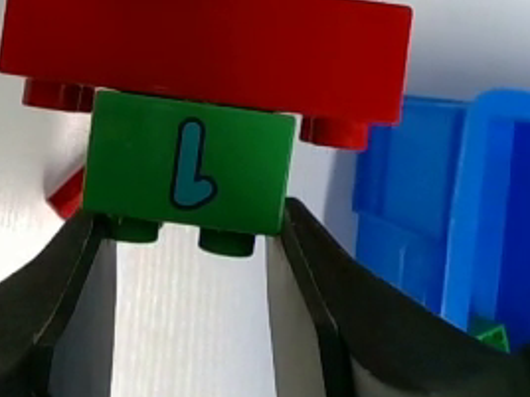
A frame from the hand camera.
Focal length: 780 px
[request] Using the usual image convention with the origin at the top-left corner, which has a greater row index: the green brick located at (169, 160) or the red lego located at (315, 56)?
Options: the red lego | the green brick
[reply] the green brick
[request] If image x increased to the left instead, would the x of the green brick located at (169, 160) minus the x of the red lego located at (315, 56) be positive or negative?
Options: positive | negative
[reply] positive
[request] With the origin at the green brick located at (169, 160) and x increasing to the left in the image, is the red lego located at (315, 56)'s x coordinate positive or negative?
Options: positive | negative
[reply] negative
